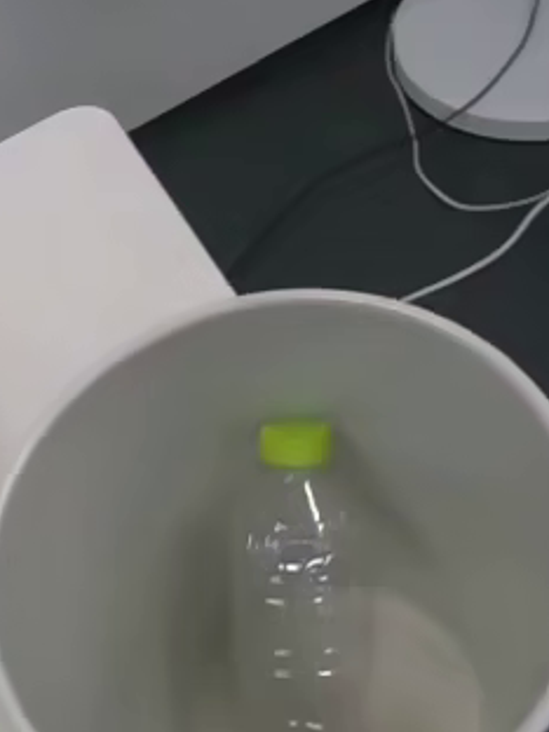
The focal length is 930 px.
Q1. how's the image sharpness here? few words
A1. Soft and slightly blurry

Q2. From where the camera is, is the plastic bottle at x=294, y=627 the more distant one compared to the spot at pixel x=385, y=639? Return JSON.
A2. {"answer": false}

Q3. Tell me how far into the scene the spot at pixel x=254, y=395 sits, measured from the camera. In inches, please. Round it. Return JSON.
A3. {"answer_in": 16}

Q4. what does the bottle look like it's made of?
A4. It looks like clear, transparent plastic.

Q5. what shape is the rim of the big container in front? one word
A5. Round

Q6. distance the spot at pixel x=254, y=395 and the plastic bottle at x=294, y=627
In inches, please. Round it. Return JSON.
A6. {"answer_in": 4}

